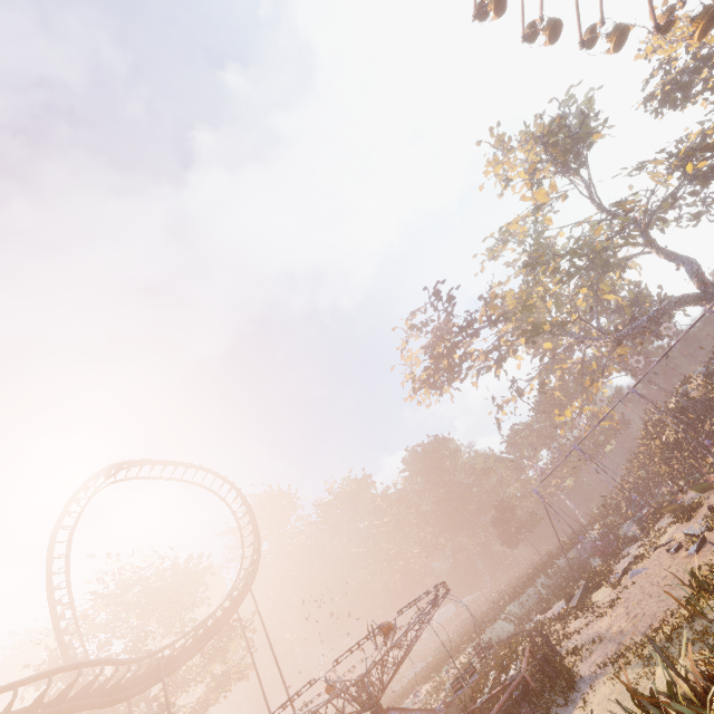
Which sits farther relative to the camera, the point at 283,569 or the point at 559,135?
the point at 283,569

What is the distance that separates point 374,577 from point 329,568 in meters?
10.00

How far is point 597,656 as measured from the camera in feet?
33.9

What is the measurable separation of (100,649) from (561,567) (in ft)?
129

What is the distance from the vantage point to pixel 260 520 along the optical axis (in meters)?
76.7

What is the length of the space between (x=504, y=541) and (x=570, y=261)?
3968cm

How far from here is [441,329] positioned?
3378cm

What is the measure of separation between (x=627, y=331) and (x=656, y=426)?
10656 mm

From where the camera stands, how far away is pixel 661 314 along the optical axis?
101 feet

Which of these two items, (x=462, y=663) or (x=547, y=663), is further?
(x=462, y=663)

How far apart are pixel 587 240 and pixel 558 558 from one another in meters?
29.4

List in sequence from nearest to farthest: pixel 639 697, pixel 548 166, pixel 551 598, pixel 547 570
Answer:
pixel 639 697, pixel 551 598, pixel 547 570, pixel 548 166

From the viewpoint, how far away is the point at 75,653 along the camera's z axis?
2244cm

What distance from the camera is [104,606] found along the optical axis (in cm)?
2708

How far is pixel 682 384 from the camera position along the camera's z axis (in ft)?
101

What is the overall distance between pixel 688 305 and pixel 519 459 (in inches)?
1901

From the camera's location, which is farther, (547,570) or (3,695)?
(3,695)

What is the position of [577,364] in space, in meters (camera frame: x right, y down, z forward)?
(31.21, 1.03, 50.56)

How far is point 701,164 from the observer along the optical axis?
23797 mm

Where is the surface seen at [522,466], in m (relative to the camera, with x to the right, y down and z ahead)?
(34.02, 22.57, 73.31)

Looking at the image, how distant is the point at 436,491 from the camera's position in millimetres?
71812

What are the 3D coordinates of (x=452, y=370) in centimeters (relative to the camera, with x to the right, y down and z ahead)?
(1014, 148, 3794)

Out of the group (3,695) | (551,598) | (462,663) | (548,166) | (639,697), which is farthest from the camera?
(3,695)
